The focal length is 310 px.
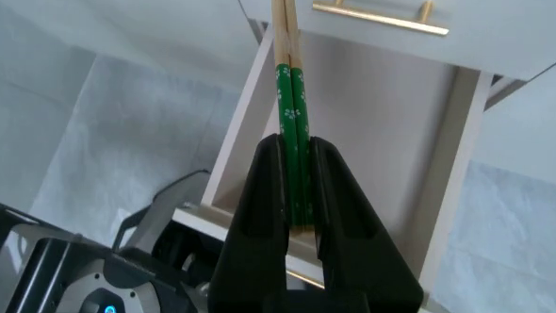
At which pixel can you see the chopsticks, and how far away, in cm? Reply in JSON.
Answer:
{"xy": [287, 88], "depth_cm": 14.0}

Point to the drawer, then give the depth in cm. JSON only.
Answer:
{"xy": [369, 125], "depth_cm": 60.8}

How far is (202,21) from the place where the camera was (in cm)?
52.4

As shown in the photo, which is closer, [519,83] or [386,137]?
[519,83]

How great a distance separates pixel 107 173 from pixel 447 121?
3.646 feet

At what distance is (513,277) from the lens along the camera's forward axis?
2.633 feet

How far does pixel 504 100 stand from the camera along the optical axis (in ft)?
1.598

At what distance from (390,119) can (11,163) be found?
120.3 centimetres

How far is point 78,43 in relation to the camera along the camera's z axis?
35.16 inches

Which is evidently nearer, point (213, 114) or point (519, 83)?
point (519, 83)

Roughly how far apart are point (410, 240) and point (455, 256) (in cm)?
42.1

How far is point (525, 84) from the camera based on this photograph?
1.406 feet

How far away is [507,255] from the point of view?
2.659ft

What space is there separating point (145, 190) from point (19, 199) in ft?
1.520

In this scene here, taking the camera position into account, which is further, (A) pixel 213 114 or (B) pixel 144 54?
(A) pixel 213 114

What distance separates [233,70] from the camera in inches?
28.24

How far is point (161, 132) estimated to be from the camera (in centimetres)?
110.9

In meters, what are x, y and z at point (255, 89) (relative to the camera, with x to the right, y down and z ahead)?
(-0.038, -0.114, 0.518)

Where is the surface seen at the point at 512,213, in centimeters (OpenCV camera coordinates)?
(62.9, 15.3, 83.5)
